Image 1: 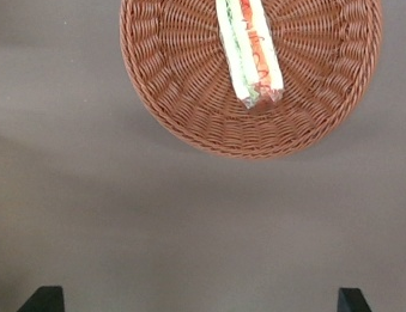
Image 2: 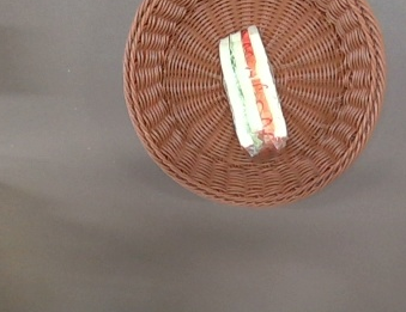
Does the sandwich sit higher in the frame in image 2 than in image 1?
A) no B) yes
A)

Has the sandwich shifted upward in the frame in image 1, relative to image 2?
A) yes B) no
A)

